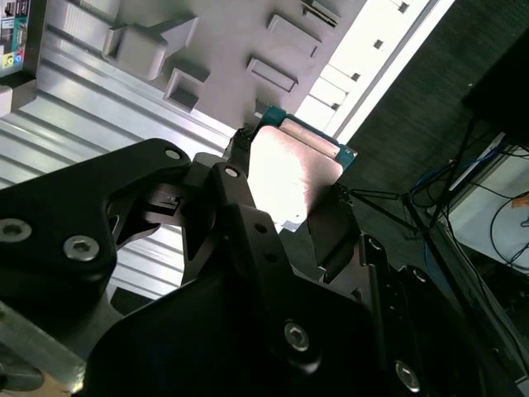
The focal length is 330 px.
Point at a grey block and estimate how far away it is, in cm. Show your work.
Position in the image: (287, 32)
Endpoints: (269, 21), (316, 50)
Size in the image = √((316 - 269)² + (50 - 21)²) = 55 px
Actual size ≈ 5.5 cm
Depth = focal length × actual size / size in the image = 330 × 5.5 / 55 = 33.0 cm
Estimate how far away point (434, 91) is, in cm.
118.6
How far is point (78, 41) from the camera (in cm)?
36.0
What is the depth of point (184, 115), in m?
0.41
